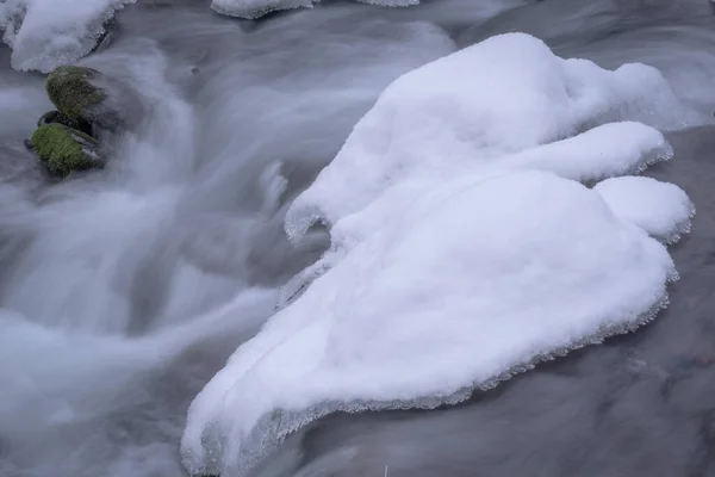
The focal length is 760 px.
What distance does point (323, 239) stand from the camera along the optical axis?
4.30 meters

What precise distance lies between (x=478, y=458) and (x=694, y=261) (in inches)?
56.4

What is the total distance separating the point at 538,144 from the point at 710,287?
1266mm

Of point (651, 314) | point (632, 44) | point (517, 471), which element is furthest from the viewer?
point (632, 44)

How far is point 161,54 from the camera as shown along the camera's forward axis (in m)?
7.84

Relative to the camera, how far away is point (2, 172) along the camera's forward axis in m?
6.41

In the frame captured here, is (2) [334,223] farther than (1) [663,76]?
No

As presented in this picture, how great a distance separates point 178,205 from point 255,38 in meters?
2.80

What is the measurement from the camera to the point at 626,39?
6.76 meters

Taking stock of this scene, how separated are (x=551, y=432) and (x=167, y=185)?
14.1ft

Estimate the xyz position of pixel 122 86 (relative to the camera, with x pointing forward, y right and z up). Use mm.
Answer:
(6855, -2117, 1367)

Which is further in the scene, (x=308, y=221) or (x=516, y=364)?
(x=308, y=221)

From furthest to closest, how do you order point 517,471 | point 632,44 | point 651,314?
point 632,44 > point 651,314 > point 517,471

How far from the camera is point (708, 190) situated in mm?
3807

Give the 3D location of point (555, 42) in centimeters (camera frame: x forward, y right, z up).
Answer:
(718, 187, 185)

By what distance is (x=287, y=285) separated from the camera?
425 centimetres

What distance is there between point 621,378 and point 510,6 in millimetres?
6194

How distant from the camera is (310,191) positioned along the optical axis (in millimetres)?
4570

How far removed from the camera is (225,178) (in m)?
5.81

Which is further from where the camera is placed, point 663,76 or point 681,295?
point 663,76

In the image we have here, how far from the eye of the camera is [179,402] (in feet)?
13.4

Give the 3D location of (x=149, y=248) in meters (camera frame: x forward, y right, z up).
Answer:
(5.33, -1.45, -0.07)

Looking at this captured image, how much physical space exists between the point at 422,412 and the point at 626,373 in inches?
30.1
